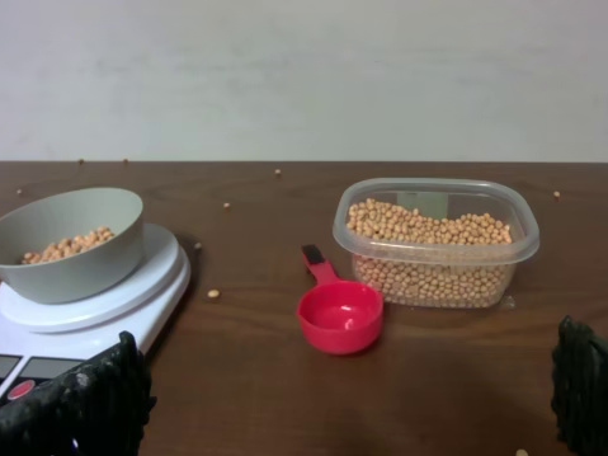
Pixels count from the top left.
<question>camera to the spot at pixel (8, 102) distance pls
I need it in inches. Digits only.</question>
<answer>26.4</answer>
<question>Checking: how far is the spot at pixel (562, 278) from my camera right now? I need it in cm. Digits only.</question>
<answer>35.2</answer>
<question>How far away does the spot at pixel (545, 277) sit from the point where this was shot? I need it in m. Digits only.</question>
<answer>0.357</answer>
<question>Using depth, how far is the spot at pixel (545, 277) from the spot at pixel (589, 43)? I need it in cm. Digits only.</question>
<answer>33.4</answer>
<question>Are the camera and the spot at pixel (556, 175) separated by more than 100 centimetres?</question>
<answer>No</answer>
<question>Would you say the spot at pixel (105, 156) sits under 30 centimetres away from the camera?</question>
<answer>No</answer>
